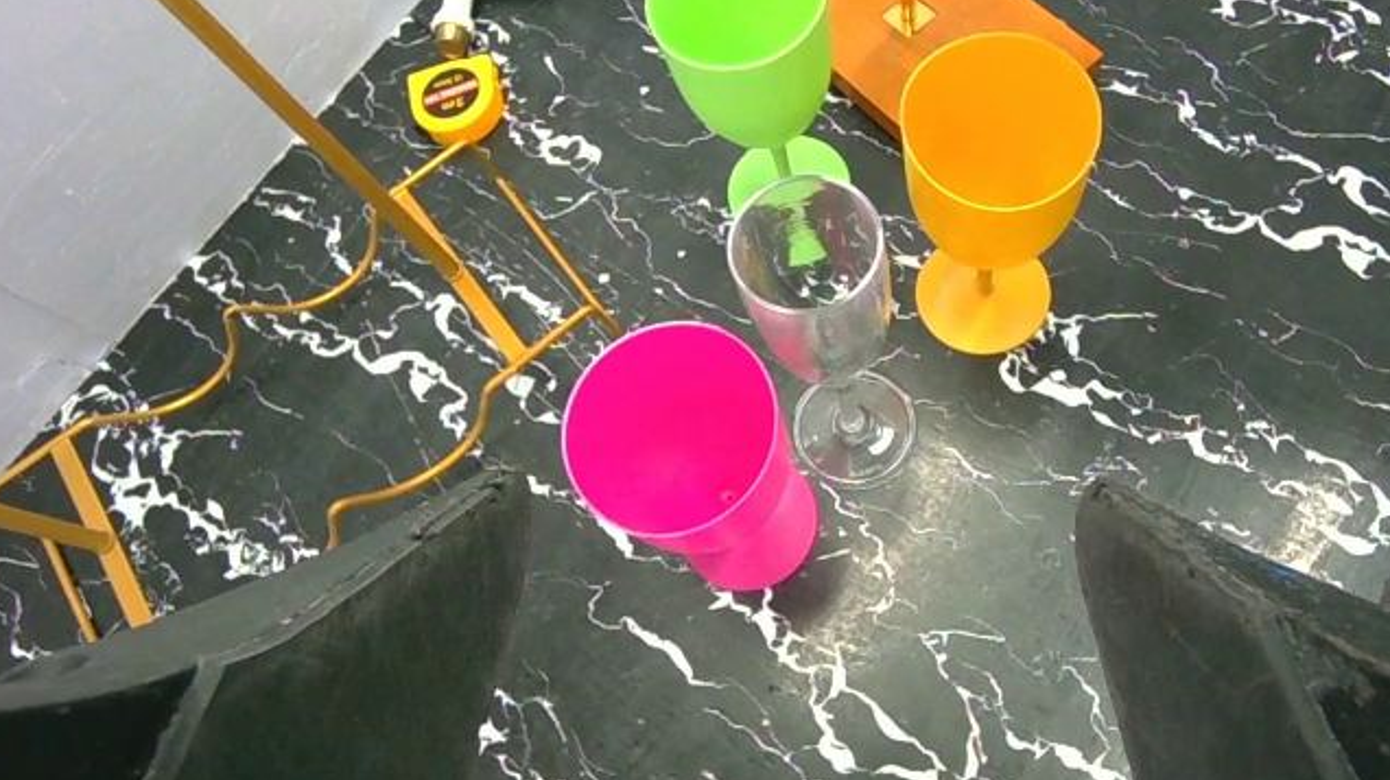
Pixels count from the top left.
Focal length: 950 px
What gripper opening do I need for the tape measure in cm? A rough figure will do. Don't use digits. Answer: six centimetres
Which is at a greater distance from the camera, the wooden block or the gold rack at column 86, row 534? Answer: the wooden block
